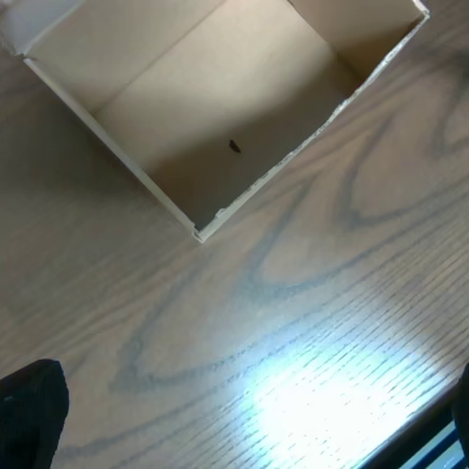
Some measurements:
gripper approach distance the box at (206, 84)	11 inches
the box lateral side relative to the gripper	left
